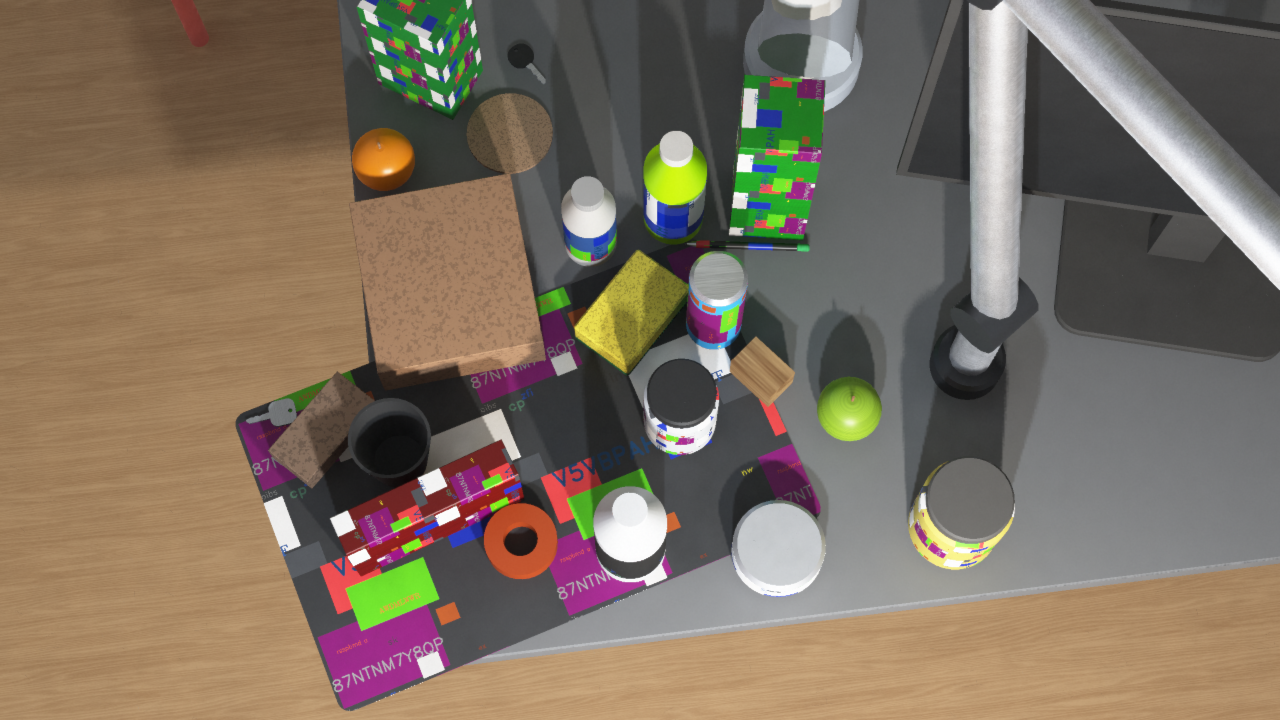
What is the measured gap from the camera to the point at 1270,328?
1884 mm

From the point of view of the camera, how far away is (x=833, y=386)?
1.83 meters

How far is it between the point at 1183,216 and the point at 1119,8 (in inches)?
14.94

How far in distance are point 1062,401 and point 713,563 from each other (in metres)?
0.37

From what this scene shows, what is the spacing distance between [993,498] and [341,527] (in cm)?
57.4

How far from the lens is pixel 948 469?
1.74 meters

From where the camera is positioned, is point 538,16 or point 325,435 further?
point 538,16

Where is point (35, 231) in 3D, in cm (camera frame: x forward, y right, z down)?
(281.6, -86.5, -18.4)

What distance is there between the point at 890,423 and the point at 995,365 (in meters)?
0.11

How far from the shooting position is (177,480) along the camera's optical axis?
8.872 feet

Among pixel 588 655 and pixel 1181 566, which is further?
pixel 588 655

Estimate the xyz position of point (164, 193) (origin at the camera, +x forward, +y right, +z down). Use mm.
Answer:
(2834, -685, -240)

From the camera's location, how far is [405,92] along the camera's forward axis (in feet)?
6.42

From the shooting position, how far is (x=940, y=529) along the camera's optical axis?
1726 mm

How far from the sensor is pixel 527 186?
1.94 meters

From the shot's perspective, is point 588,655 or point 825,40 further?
point 588,655

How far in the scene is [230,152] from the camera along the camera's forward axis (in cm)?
285.4
